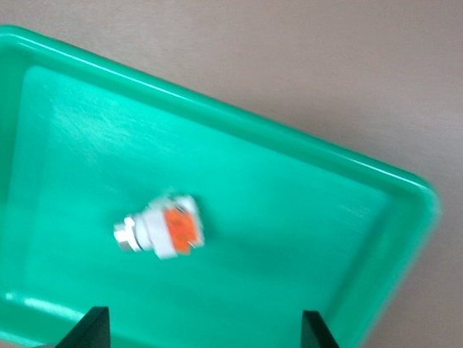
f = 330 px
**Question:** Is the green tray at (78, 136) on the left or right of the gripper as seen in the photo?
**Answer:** left

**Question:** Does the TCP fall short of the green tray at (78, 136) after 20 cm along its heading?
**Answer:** no

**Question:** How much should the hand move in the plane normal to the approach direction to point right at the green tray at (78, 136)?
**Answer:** left 10.3 cm; up 10.7 cm

